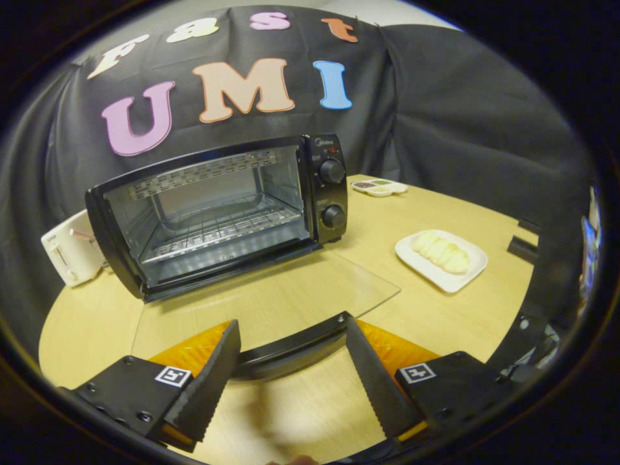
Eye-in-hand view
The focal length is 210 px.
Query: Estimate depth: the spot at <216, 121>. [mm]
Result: 593
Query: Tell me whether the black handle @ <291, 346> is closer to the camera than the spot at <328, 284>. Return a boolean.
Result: true
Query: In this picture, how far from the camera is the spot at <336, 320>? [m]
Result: 0.169
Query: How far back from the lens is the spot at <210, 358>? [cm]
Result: 8.2
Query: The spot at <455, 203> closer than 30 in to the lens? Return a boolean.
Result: true
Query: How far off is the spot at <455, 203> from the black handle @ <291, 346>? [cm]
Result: 64.5
